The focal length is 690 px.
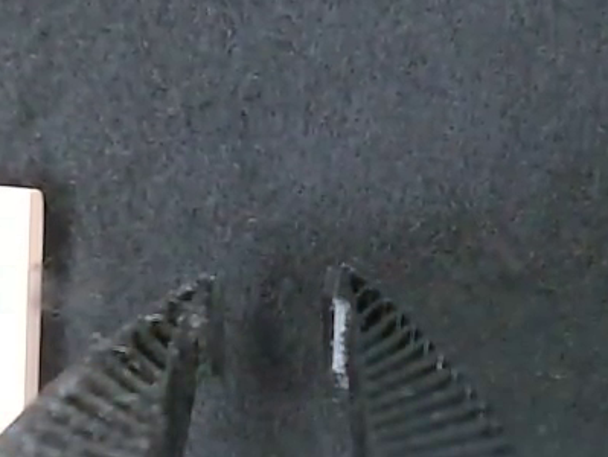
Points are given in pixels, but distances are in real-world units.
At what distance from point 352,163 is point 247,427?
0.06 meters

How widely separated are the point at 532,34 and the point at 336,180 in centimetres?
4.8

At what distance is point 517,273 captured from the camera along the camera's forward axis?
14.2 cm

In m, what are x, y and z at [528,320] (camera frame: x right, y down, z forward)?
(0.045, 0.019, 0.143)

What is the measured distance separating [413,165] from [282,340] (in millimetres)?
44

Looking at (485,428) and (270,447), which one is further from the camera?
(270,447)

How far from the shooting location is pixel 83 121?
0.435 ft

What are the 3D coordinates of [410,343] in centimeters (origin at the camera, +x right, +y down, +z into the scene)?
(1.7, 1.9, 11.4)

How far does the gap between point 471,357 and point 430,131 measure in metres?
0.05

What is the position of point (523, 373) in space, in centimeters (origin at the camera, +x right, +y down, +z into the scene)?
(4.4, 3.0, 14.4)

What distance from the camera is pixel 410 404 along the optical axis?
10.1cm

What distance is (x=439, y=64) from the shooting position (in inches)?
5.41

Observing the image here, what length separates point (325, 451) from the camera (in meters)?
0.14

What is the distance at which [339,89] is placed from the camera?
0.447ft

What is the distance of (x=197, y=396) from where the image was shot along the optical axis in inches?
5.44

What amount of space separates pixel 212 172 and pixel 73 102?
3.0cm

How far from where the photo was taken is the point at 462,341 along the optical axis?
0.14m

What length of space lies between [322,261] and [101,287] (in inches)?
1.74

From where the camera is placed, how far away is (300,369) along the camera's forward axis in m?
0.14

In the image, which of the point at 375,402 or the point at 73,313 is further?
the point at 73,313

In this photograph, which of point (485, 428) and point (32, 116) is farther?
point (32, 116)
